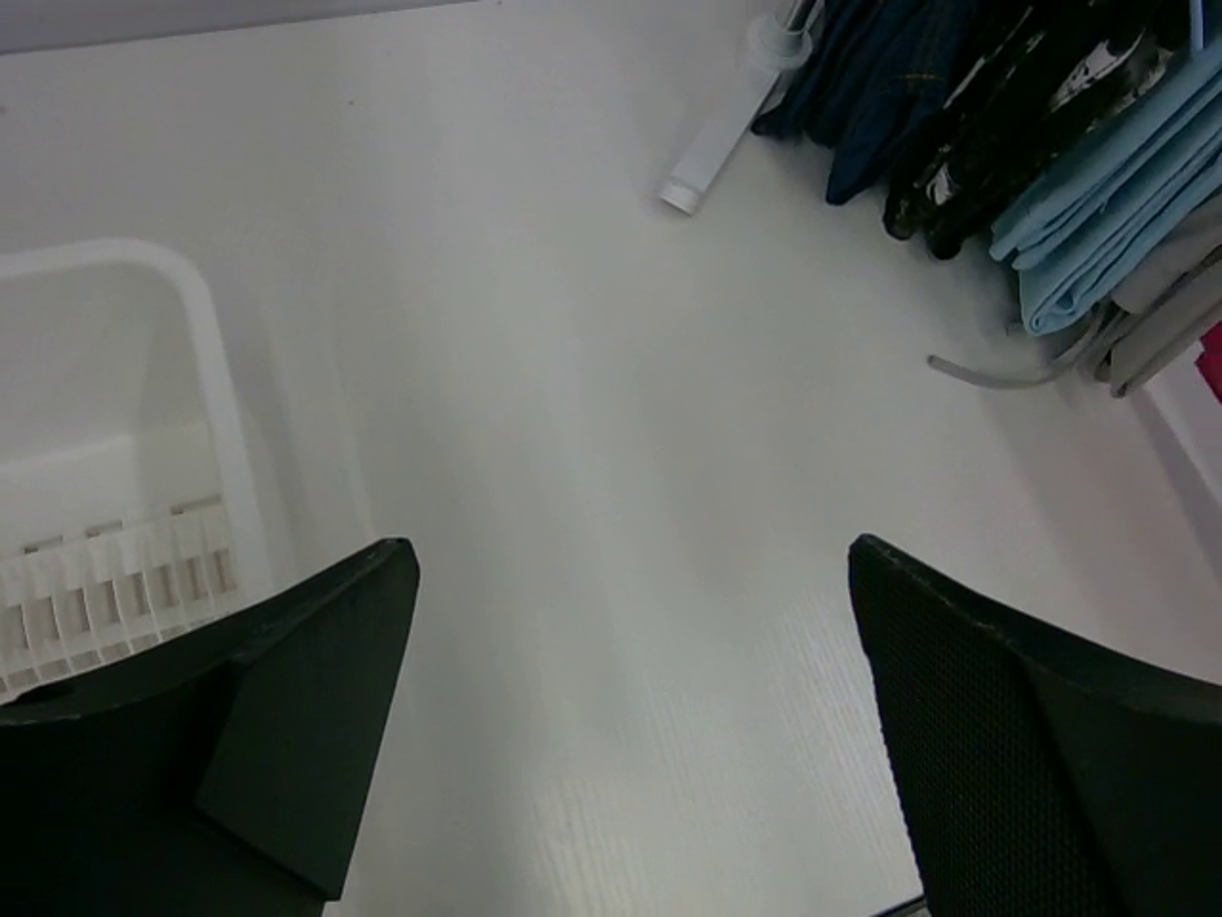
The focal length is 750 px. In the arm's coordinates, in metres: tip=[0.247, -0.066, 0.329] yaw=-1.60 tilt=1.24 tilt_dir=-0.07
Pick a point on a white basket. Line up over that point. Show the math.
White basket: pixel (134, 543)
Spot straight below the gripper: (561, 682)
Offset right in the image ≈ -0.243 m
Offset up in the image ≈ 0.068 m
Image right, in the arm's axes = (cos(yaw), sin(yaw)) = (cos(-1.60), sin(-1.60)) = (-0.029, -1.000)
Image up, in the arm's axes = (-sin(yaw), cos(yaw)) = (1.000, -0.029)
Move = offset right × image right + offset up × image up = -0.243 × (-0.029, -1.000) + 0.068 × (1.000, -0.029) = (0.075, 0.241) m
Goal = tip + move = (0.247, -0.066) + (0.075, 0.241) = (0.322, 0.175) m
Length of the move = √(0.075² + 0.241²) = 0.252 m
Lined up before the move (within 0.02 m)? 0.252 ≥ 0.02, so no
